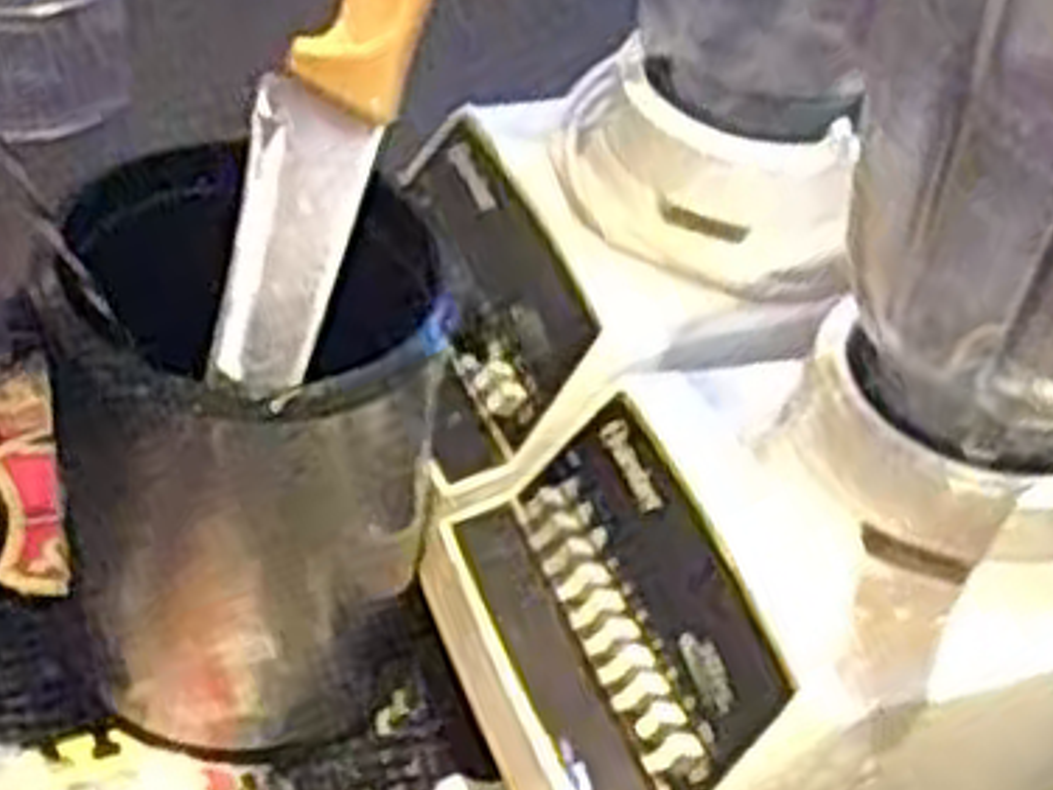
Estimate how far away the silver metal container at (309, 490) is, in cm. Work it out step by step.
Edges: (235, 142), (235, 761)
Physical span ≈ 20.5 cm
Apparent span = 761 - 142 = 619 px
Focal length ≈ 1850 px
Depth = focal length * physical span / apparent span = 1850 * 20.5 / 619 = 61.3 cm
